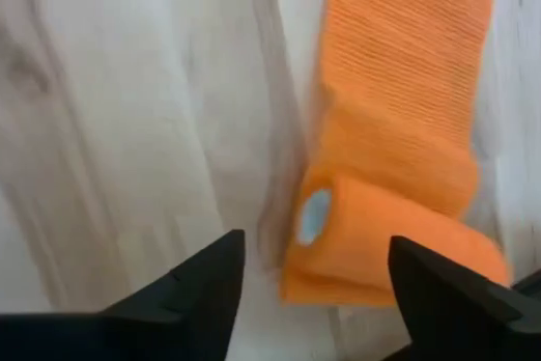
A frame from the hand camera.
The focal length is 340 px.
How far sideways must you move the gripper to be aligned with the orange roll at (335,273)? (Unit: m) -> Right 0.007 m
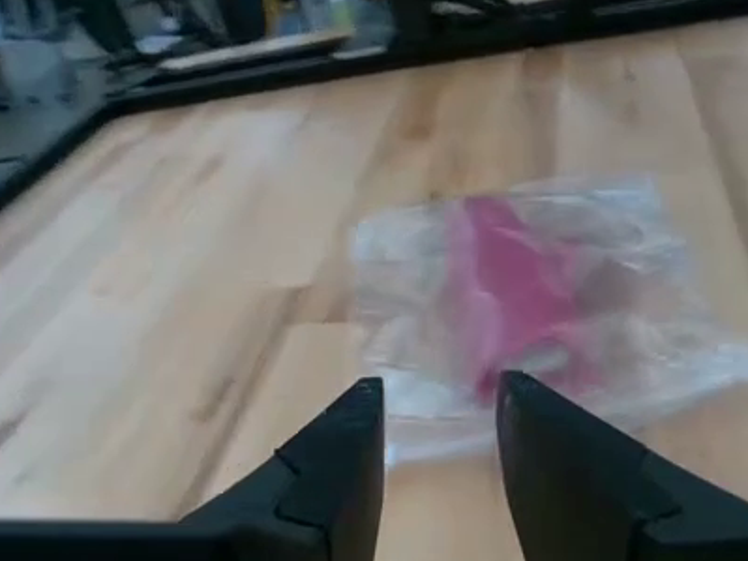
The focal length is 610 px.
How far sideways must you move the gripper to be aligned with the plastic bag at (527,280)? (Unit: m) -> Right 0.056 m
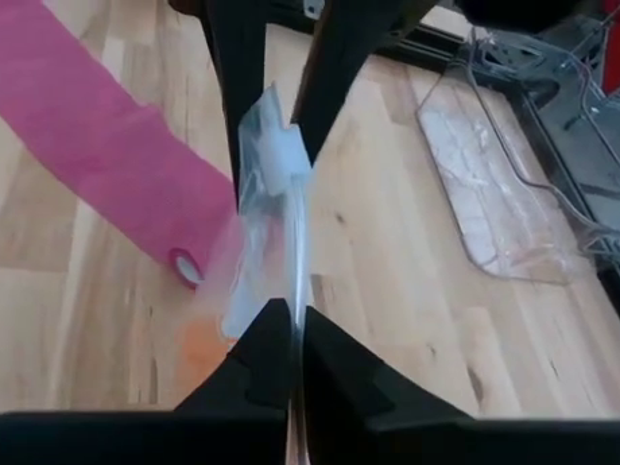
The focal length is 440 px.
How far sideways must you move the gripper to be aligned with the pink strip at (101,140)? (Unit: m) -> Left 0.129 m
